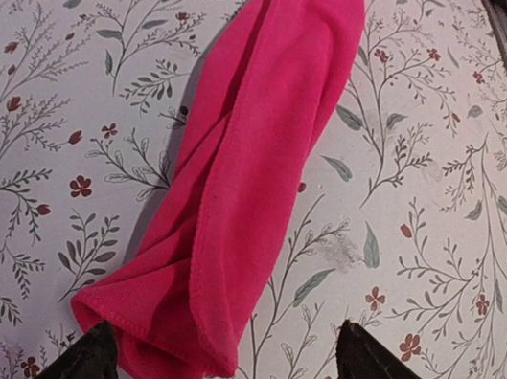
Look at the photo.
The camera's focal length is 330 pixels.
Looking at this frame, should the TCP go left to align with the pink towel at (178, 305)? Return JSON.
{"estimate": true}
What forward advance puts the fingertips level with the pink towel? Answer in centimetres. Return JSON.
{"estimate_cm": 5.6}
